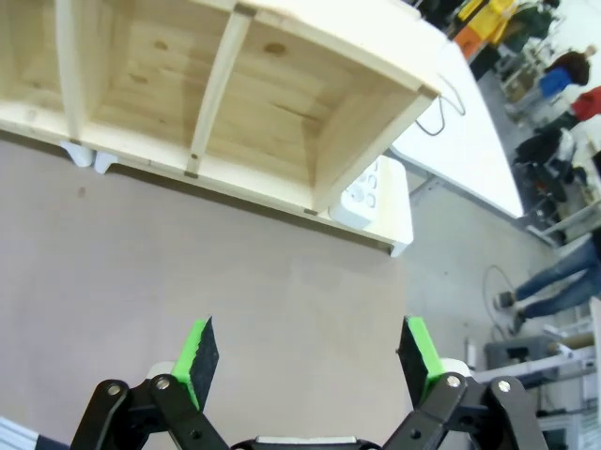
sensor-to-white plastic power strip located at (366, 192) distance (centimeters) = 55.8
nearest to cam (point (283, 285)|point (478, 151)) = point (283, 285)
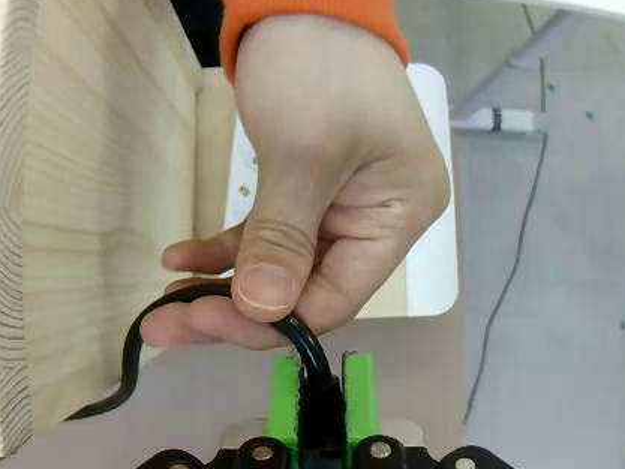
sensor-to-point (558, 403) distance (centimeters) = 137.9
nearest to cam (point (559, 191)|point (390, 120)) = point (390, 120)
